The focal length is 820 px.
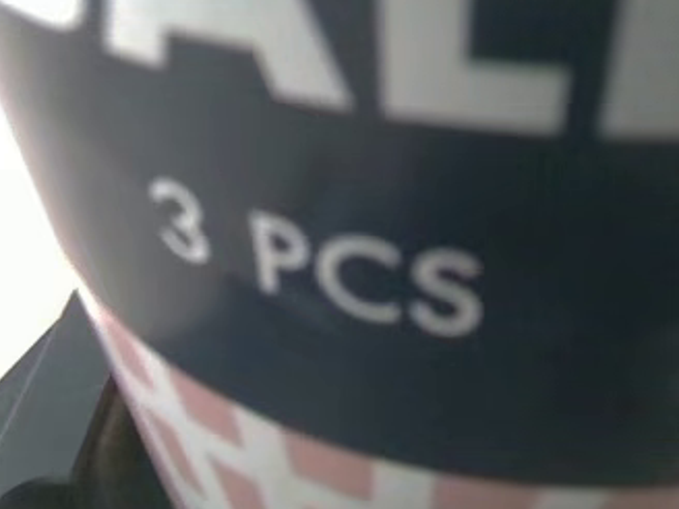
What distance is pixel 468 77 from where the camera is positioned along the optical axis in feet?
0.112

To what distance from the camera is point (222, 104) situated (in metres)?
0.039

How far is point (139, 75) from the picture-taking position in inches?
1.61

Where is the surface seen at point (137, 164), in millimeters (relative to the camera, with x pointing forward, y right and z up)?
(45, -11, 5)

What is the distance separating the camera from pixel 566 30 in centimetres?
3.2

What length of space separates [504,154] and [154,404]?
0.100 ft

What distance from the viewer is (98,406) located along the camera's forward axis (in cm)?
6.2

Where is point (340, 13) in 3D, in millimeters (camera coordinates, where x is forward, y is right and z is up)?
(34, 0, 10)

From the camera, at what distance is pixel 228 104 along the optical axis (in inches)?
1.54

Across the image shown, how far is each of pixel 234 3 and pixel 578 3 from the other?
1.5 cm

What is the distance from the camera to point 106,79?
0.138 feet

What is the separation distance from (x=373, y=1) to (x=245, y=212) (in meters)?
0.014

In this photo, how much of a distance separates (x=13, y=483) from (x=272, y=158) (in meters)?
0.033

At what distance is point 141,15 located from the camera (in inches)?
1.51

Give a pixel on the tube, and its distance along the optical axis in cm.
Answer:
[429, 123], 3.6 cm
